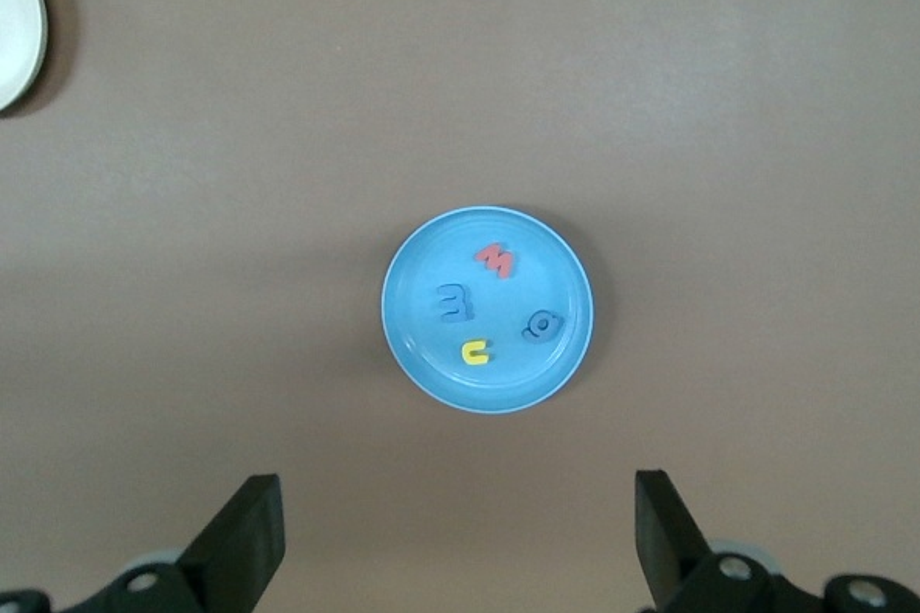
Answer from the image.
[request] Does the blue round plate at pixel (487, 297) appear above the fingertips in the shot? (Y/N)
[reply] Y
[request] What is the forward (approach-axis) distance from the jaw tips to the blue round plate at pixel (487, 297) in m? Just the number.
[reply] 0.410
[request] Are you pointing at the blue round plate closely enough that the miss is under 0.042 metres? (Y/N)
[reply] Y
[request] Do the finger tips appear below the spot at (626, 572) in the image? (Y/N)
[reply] N
